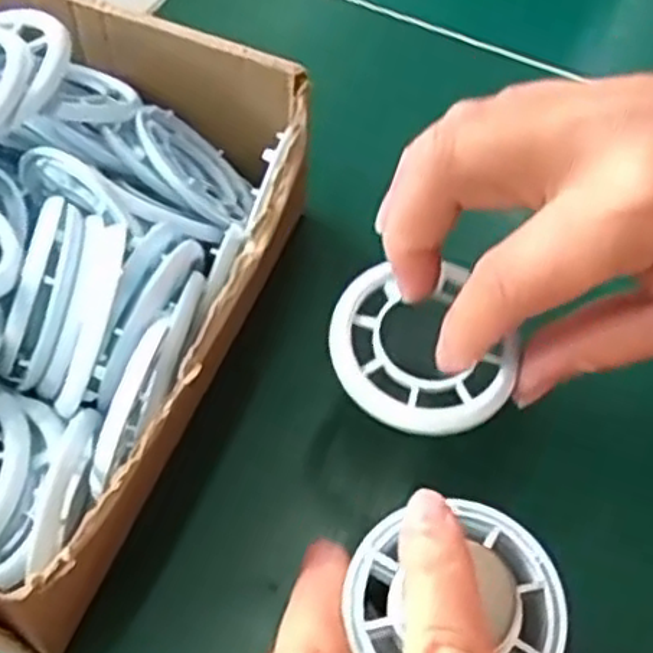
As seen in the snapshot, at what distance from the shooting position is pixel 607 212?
20.0 centimetres

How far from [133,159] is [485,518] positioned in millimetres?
161

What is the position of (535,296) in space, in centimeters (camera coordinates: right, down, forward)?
(5.4, -0.8, 21.6)

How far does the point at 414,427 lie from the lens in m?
0.245

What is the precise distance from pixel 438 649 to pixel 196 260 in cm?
13.6

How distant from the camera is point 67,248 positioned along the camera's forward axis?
0.252m

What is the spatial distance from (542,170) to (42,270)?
0.141m

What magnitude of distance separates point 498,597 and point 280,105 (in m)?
0.180

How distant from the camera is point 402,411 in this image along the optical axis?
9.65 inches

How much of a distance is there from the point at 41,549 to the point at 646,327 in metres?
0.167

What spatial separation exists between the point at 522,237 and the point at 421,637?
10.1 centimetres

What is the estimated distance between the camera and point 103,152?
0.288 m

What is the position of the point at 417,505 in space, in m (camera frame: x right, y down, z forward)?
(0.023, 0.045, 0.214)

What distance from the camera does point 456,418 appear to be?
244 mm

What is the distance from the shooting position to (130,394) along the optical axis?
0.766 feet

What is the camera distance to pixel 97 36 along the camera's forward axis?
0.310 meters

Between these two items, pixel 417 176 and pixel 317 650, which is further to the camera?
pixel 417 176

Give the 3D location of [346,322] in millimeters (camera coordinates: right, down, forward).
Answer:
(7, -1, 256)

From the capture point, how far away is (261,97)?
0.992ft
